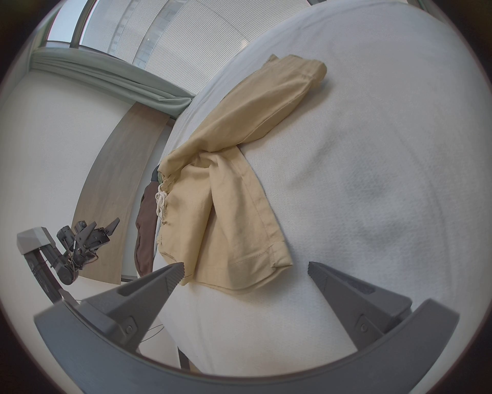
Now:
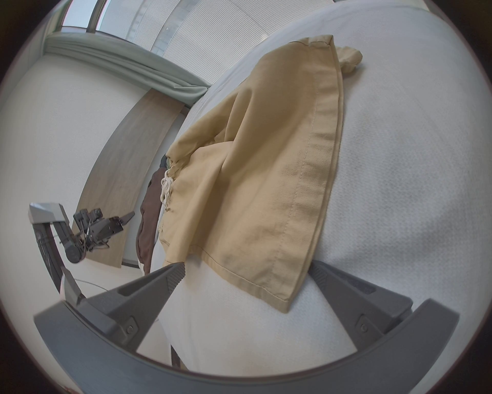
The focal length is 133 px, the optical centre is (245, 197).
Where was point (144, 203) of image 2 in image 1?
[139, 217]
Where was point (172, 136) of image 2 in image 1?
[160, 148]
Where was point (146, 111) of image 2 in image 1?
[132, 125]
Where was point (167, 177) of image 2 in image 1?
[161, 191]
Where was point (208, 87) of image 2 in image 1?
[192, 97]
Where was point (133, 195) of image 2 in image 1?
[126, 210]
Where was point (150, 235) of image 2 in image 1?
[148, 249]
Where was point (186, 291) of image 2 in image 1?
[192, 296]
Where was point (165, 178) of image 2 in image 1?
[159, 192]
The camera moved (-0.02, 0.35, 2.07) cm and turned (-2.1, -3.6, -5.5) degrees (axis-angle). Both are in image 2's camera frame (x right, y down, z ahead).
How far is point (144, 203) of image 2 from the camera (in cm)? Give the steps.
Match in image 1: (139, 217)
Lens distortion: too large to triangulate
Depth ≈ 47.0 cm
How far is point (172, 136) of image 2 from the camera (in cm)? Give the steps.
Match in image 1: (160, 148)
Lens distortion: too large to triangulate
Depth ≈ 101.8 cm
